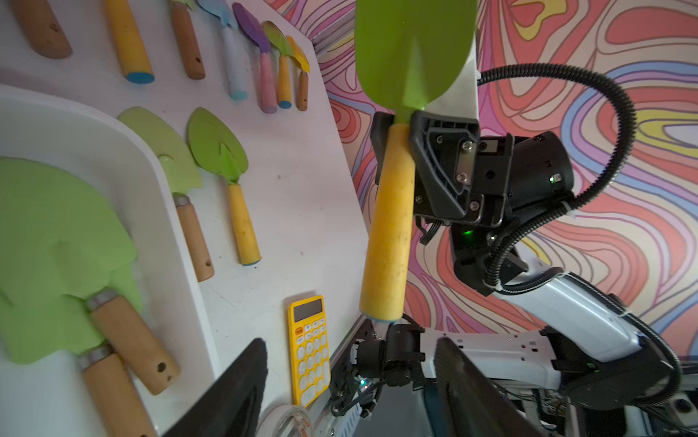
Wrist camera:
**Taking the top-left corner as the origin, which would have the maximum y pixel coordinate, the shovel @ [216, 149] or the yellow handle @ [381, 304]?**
The yellow handle

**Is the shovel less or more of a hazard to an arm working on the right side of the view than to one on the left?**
Less

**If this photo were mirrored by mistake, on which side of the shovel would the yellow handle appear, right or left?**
Left

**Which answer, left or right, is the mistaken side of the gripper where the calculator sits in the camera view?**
Right

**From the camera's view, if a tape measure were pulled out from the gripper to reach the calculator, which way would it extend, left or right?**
Left

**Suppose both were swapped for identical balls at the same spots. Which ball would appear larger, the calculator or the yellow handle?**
The yellow handle

